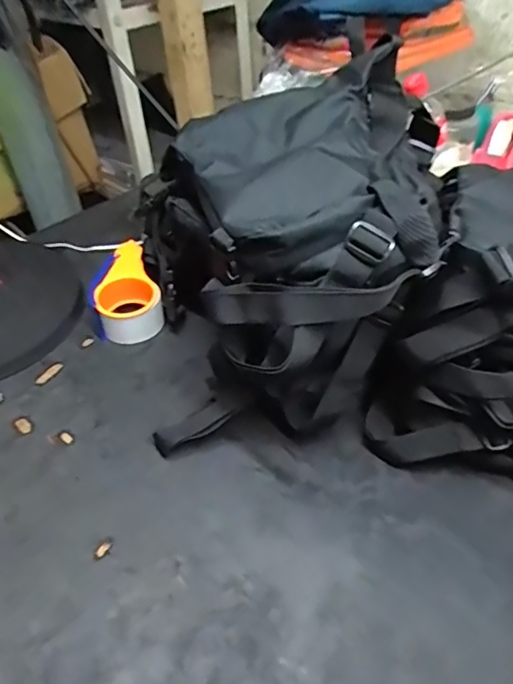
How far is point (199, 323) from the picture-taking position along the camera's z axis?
0.696 meters

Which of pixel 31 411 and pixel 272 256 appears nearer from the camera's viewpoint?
pixel 272 256

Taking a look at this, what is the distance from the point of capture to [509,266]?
0.383 metres

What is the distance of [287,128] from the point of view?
545 millimetres

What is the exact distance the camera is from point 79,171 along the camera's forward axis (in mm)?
1332

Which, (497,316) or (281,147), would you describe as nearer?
(497,316)

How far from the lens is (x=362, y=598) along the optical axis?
0.430 metres

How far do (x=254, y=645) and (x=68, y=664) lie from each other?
141mm

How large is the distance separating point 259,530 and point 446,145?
633mm

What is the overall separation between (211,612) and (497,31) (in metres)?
1.171

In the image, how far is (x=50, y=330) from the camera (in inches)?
27.17

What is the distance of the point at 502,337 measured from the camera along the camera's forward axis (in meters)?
0.432

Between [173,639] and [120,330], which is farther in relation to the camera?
[120,330]

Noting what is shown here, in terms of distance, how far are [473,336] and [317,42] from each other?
0.644 metres

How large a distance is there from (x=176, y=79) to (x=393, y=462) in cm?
103.4

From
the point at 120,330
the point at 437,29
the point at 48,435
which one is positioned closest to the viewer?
the point at 48,435

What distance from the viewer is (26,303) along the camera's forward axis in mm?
753

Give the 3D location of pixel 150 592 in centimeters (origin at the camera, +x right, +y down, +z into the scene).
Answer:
(-8.8, 20.7, 44.2)

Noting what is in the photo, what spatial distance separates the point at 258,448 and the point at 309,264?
21.9cm

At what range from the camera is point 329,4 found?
77.4 cm

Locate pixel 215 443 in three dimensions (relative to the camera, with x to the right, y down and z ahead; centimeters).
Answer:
(-4.3, 10.6, 55.9)

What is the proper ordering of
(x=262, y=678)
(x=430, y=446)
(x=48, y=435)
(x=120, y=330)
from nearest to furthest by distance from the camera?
(x=262, y=678), (x=430, y=446), (x=48, y=435), (x=120, y=330)

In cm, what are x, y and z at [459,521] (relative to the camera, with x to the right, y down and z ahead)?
(18.0, 15.9, 47.5)
